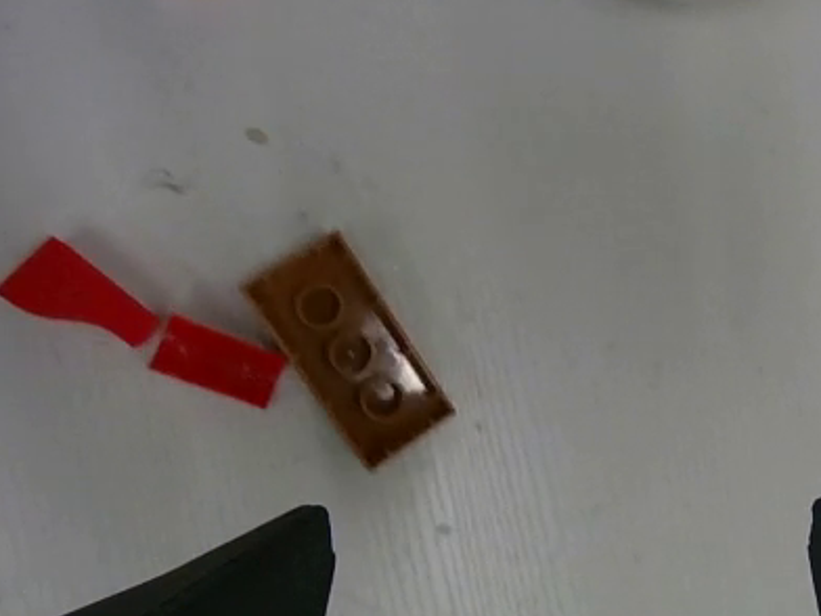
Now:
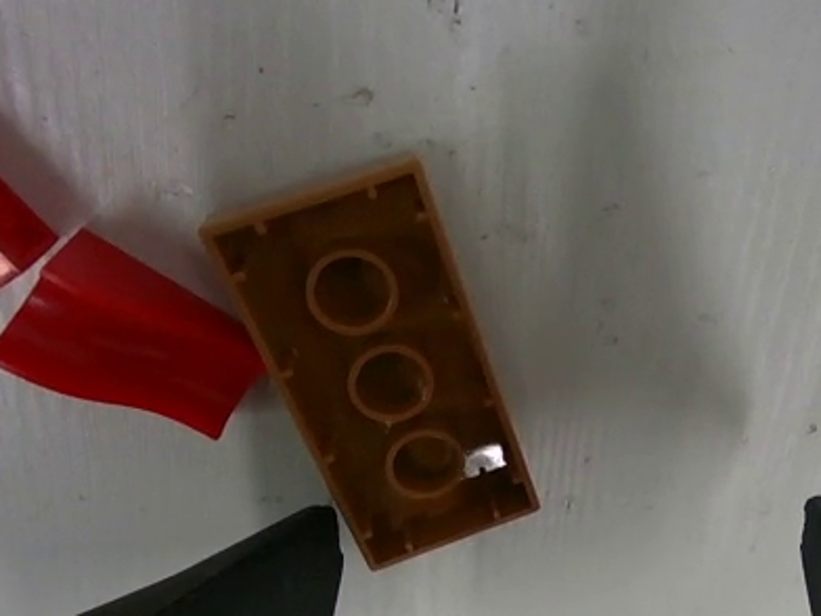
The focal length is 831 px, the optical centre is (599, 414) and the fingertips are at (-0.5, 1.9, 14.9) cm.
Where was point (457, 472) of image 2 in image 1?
[401, 402]
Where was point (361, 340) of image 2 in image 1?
[330, 332]
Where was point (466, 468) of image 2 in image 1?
[405, 397]
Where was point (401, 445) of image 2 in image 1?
[365, 391]
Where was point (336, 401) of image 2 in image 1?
[325, 369]
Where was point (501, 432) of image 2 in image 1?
[421, 370]
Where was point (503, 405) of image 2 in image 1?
[418, 353]
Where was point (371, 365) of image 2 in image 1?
[339, 346]
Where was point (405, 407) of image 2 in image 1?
[363, 367]
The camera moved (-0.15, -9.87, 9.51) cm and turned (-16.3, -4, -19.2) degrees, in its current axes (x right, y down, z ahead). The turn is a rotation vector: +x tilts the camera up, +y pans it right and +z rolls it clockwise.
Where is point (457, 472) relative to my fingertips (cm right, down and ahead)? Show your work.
Same point in image 1: (401, 402)
Lens distortion: small
Without the rotation = (401, 402) rotated by (16.3, 4, 19.2) degrees = (507, 105)
Disparity in y = 105 − 472 = -367 px
Pixels from centre = 105 − 414 = -309 px
Depth = (focal length × move down − pixels from centre × move ahead) ÷ disparity = (831 × (-9.87) − (-309) × 9.51) ÷ (-367) = (-8201.97 − (-2938.59)) ÷ (-367) = -5263.38 ÷ (-367) = 14.3 cm
Right of the camera = (x − centre x) × depth ÷ focal length = (457 − 599) × 14.3 ÷ 831 = -2.4 cm
Down from the camera = (y − centre y) × depth ÷ focal length = (472 − 414) × 14.3 ÷ 831 = 1.0 cm
Offset = (right, down, depth) − fingertips = (-2.4, 1.0, 14.3) − (-0.5, 1.9, 14.9) = (-1.9, -0.9, -0.6) cm
Would the fingertips close on that exact spot? maybe
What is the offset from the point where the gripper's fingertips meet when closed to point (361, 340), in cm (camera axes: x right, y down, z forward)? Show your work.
Same point in image 1: (330, 332)
Lens distortion: small
Without the rotation = (330, 332) rotated by (16.3, 4, 19.2) degrees = (457, 5)
Disparity in y = 5 − 340 = -335 px
Pixels from centre = 5 − 414 = -409 px
Depth = (focal length × move down − pixels from centre × move ahead) ÷ disparity = (831 × (-9.87) − (-409) × 9.51) ÷ (-335) = (-8201.97 − (-3889.59)) ÷ (-335) = -4312.38 ÷ (-335) = 12.9 cm
Right of the camera = (x − centre x) × depth ÷ focal length = (361 − 599) × 12.9 ÷ 831 = -3.7 cm
Down from the camera = (y − centre y) × depth ÷ focal length = (340 − 414) × 12.9 ÷ 831 = -1.1 cm
Offset = (right, down, depth) − fingertips = (-3.7, -1.1, 12.9) − (-0.5, 1.9, 14.9) = (-3.2, -3.0, -2.0) cm
Would the fingertips close on that exact spot? no
